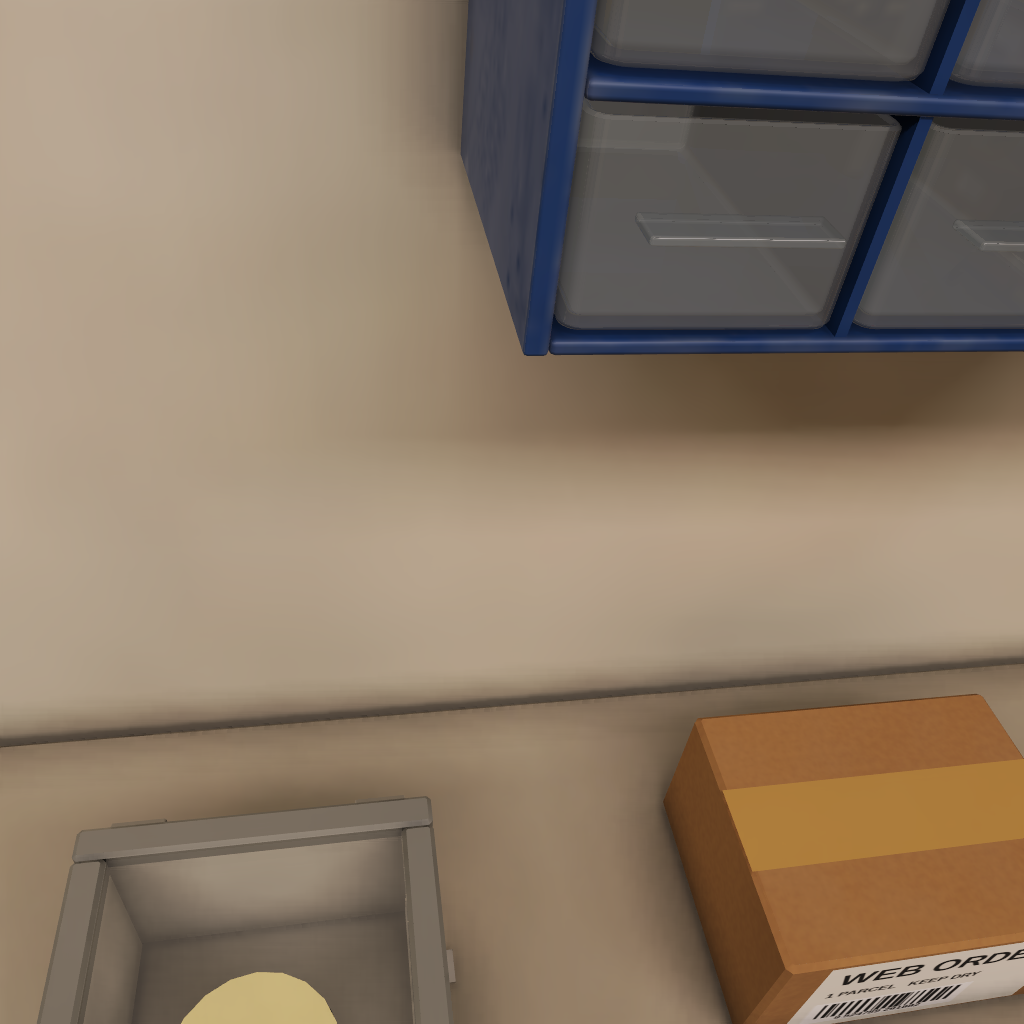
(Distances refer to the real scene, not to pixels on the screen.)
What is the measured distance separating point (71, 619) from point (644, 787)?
0.39 m

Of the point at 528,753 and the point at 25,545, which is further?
the point at 528,753

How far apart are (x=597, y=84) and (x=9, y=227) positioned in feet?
0.92

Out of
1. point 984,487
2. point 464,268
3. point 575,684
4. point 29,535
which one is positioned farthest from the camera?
point 575,684

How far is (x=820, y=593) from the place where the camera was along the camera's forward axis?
0.63 m

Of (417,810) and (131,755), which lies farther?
(131,755)

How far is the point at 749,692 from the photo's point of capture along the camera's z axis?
2.230ft

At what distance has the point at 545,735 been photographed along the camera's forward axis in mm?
633

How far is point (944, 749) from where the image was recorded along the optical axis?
1.756 ft

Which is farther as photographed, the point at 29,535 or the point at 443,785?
the point at 443,785

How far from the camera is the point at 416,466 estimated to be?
1.611 feet

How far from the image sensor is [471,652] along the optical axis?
24.10 inches

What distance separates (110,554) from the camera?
498mm

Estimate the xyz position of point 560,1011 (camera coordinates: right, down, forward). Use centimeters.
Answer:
(2.8, 28.5, 49.8)

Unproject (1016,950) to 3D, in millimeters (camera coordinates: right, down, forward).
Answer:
(268, 233, 463)

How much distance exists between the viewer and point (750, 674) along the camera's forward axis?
0.69 metres

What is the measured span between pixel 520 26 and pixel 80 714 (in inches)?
20.79

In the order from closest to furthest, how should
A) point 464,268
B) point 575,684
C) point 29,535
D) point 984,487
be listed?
point 464,268 < point 29,535 < point 984,487 < point 575,684

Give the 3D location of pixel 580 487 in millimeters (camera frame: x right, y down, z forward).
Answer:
(41, -15, 522)

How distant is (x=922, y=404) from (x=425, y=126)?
33.6cm

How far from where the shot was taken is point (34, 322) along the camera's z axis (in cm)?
39.8

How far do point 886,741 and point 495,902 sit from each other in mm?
260

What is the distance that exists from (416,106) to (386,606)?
0.31 m
